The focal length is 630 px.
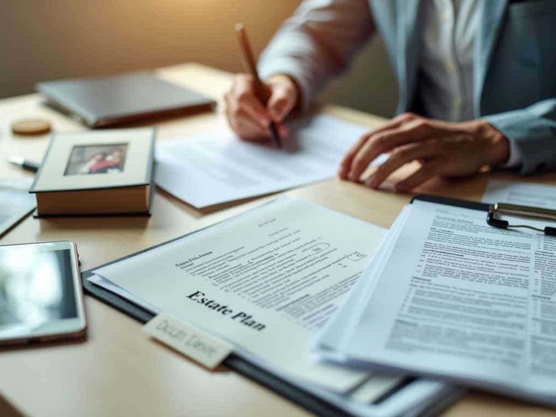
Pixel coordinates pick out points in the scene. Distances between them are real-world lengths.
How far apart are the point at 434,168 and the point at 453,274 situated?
0.27 m

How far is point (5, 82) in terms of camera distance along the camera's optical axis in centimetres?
145

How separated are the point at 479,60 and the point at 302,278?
27.4 inches

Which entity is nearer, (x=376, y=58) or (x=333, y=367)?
(x=333, y=367)

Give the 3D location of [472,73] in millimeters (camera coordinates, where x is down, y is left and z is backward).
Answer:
(-263, -379, -1234)

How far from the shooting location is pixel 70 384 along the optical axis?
441 mm

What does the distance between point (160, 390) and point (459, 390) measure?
21cm

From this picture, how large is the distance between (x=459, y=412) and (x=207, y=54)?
62.9 inches

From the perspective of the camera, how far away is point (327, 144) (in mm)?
975

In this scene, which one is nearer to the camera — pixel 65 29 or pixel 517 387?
pixel 517 387

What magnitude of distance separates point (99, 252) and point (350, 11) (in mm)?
866

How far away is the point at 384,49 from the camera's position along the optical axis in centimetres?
233

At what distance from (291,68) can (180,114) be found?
220 millimetres

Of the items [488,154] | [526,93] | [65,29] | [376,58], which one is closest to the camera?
[488,154]

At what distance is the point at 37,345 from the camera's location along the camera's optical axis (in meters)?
0.48

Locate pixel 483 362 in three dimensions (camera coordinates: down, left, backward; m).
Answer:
(0.11, -0.14, -0.44)

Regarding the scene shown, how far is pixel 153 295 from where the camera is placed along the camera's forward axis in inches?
21.3

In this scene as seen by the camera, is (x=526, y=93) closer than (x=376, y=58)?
Yes

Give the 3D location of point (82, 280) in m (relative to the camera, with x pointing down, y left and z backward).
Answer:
(0.07, 0.18, -0.57)

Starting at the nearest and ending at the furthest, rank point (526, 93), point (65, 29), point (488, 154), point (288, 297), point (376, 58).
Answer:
point (288, 297), point (488, 154), point (526, 93), point (65, 29), point (376, 58)

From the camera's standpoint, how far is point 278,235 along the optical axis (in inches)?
25.8

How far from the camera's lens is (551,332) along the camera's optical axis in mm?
479

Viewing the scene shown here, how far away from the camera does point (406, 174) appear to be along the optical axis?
85cm
